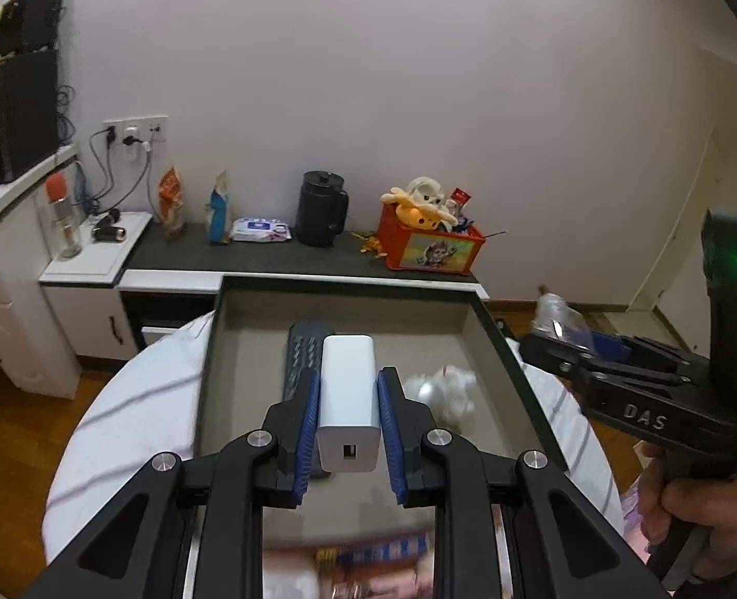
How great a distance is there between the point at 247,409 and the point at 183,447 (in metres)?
0.066

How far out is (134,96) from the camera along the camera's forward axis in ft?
2.106

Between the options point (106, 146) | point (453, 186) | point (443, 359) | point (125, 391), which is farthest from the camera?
point (453, 186)

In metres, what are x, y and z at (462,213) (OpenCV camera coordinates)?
(0.390, -0.353, 1.246)

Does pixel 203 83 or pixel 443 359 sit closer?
pixel 443 359

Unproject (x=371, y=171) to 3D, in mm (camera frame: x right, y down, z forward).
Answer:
(14, -443, 1047)

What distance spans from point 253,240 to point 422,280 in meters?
0.569

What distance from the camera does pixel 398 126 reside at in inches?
37.71

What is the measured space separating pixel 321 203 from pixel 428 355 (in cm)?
71.4

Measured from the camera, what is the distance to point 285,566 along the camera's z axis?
0.147 meters

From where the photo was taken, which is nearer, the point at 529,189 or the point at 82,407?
the point at 82,407

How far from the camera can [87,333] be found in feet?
2.385

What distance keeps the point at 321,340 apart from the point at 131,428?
0.637 ft

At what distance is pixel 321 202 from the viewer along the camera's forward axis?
0.927 meters

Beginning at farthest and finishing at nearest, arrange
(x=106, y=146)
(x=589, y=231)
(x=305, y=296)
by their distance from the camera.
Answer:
(x=589, y=231), (x=106, y=146), (x=305, y=296)

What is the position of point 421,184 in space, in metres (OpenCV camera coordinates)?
(0.162, -0.345, 0.907)

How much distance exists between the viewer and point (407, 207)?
3.035 feet

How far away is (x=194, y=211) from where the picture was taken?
0.962 m

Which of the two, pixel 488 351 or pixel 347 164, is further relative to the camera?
pixel 347 164

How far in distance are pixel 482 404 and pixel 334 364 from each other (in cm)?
24.5

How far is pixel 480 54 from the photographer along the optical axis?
0.814 m

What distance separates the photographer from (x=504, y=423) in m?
0.286

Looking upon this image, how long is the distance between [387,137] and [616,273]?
6.776ft
